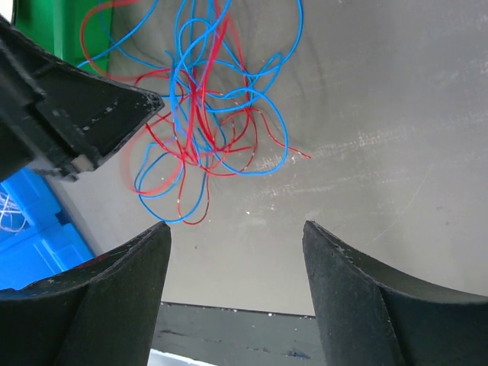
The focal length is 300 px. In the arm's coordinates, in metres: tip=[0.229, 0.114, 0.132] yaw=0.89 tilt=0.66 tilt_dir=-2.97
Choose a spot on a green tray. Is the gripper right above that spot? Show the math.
Green tray: pixel (62, 22)
Going straight down, the gripper lands at: (312, 153)
Offset right in the image ≈ -0.189 m
Offset up in the image ≈ 0.095 m
Image right, in the arm's axes = (cos(yaw), sin(yaw)) = (cos(0.89), sin(0.89)) = (0.629, 0.777)
Image up, in the arm's axes = (-sin(yaw), cos(yaw)) = (-0.777, 0.629)
Move = offset right * image right + offset up * image up = -0.189 * (0.629, 0.777) + 0.095 * (-0.777, 0.629) = (-0.193, -0.087) m
Target = tip + move = (0.229, 0.114) + (-0.193, -0.087) = (0.036, 0.027) m
Distance to move = sqrt((-0.193)^2 + (-0.087)^2) = 0.212 m
Lined up (within 0.02 m)? 0.212 >= 0.02, so no
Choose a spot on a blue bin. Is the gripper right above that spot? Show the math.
Blue bin: pixel (48, 247)
Going straight down, the gripper lands at: (312, 153)
Offset right in the image ≈ -0.383 m
Offset up in the image ≈ -0.211 m
Image right, in the arm's axes = (cos(yaw), sin(yaw)) = (cos(0.89), sin(0.89)) = (0.629, 0.777)
Image up, in the arm's axes = (-sin(yaw), cos(yaw)) = (-0.777, 0.629)
Move = offset right * image right + offset up * image up = -0.383 * (0.629, 0.777) + (-0.211) * (-0.777, 0.629) = (-0.077, -0.430) m
Target = tip + move = (0.229, 0.114) + (-0.077, -0.430) = (0.152, -0.316) m
Distance to move = sqrt((-0.077)^2 + (-0.430)^2) = 0.437 m
Lined up (within 0.02 m)? 0.437 >= 0.02, so no
